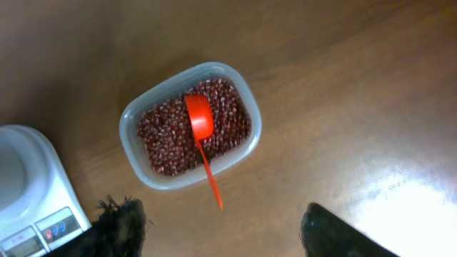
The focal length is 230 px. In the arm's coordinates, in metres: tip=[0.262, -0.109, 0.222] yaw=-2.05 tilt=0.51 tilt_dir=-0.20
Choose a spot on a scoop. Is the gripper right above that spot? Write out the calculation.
Scoop: at (197, 103)
Going straight down, the gripper lands at: (252, 162)
Error right in the image ≈ -0.061 m
Error up in the image ≈ 0.073 m
Image right, in the arm's axes = (cos(yaw), sin(yaw)) = (cos(-2.05), sin(-2.05)) = (-0.461, -0.887)
Image up, in the arm's axes = (-sin(yaw), cos(yaw)) = (0.887, -0.461)
Move = error right * image right + error up * image up = -0.061 * (-0.461, -0.887) + 0.073 * (0.887, -0.461) = (0.093, 0.020) m
Goal = tip + move = (0.262, -0.109) + (0.093, 0.020) = (0.355, -0.089) m
Length of the move = sqrt(0.093^2 + 0.020^2) = 0.095 m
Lined up (within 0.02 m)? 0.095 >= 0.02, so no
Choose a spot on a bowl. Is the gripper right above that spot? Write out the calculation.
Bowl: at (184, 81)
Going straight down, the gripper lands at: (252, 162)
Error right in the image ≈ -0.074 m
Error up in the image ≈ 0.099 m
Image right, in the arm's axes = (cos(yaw), sin(yaw)) = (cos(-2.05), sin(-2.05)) = (-0.461, -0.887)
Image up, in the arm's axes = (-sin(yaw), cos(yaw)) = (0.887, -0.461)
Move = error right * image right + error up * image up = -0.074 * (-0.461, -0.887) + 0.099 * (0.887, -0.461) = (0.122, 0.020) m
Goal = tip + move = (0.262, -0.109) + (0.122, 0.020) = (0.384, -0.089) m
Length of the move = sqrt(0.122^2 + 0.020^2) = 0.124 m
Lined up (within 0.02 m)? 0.124 >= 0.02, so no
